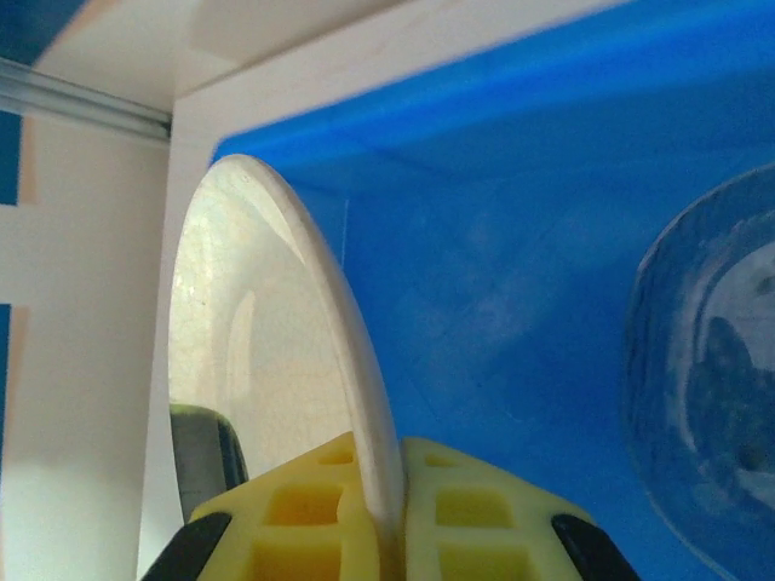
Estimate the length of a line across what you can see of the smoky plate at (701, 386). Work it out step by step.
Physical span ≈ 13.3 cm
Opposite edges: (698, 201), (698, 552)
Span in the image = 552 - 201 = 351 px
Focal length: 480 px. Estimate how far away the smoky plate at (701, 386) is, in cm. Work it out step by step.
Depth = focal length × physical span / span in the image = 480 × 13.3 / 351 = 18.2 cm
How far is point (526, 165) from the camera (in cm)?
21.9
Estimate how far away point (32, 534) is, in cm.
54.7
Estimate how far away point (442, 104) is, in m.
0.166
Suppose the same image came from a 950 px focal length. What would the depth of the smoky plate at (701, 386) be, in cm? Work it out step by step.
Depth = focal length × physical span / span in the image = 950 × 13.3 / 351 = 36.0 cm
